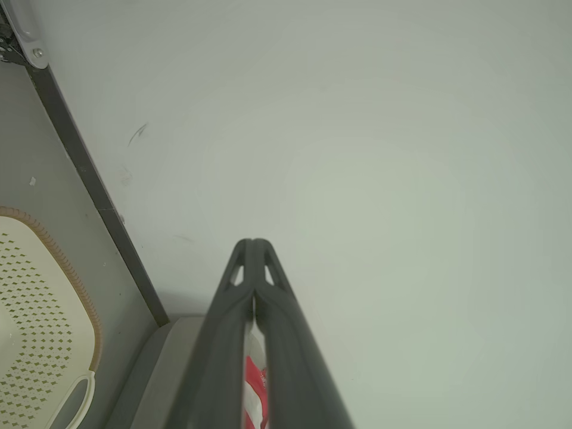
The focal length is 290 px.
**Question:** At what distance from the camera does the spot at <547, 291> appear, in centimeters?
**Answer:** ~67.3 centimeters

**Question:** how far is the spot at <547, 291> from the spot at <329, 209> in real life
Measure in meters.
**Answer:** ~0.532 meters

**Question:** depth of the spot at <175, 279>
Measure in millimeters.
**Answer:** ~761 millimeters

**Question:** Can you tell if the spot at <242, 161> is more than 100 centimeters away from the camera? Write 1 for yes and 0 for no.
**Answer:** 0

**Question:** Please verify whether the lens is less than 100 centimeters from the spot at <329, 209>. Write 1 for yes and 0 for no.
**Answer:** 1

